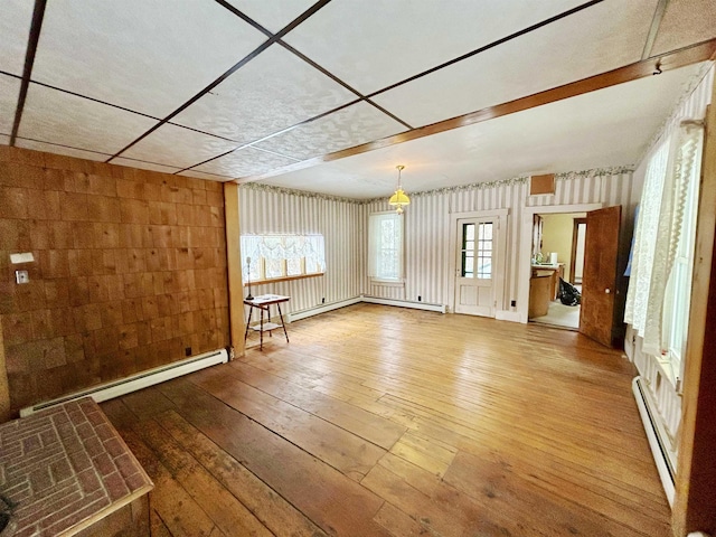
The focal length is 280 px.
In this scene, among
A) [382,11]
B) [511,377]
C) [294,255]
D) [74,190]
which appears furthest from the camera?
[294,255]

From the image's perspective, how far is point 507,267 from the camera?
523cm

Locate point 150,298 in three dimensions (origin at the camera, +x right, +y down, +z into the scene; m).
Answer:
(-2.29, 0.33, 3.06)

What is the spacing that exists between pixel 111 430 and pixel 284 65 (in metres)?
2.54

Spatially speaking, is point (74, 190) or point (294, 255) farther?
point (294, 255)

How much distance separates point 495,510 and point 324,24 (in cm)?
251

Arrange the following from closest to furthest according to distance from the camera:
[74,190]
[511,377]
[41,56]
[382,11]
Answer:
[382,11], [41,56], [74,190], [511,377]

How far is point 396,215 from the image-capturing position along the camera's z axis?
6.49m

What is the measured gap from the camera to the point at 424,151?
10.8ft

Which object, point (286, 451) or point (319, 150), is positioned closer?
point (286, 451)

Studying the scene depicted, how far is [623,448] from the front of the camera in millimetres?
2021

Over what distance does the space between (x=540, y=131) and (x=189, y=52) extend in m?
2.97

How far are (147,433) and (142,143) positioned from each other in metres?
2.34

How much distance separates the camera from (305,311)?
5.76m

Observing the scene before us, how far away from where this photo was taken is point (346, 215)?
6.70 metres

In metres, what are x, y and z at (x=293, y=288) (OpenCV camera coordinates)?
(-1.28, 0.39, 5.52)

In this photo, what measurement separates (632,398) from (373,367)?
2.55m

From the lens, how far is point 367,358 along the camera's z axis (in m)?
3.71

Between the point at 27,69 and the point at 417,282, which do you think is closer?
the point at 27,69

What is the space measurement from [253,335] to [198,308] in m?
1.45

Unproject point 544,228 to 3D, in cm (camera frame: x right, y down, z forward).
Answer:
(571, -122, 852)

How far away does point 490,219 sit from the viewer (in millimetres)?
5363

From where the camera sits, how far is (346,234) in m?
6.72
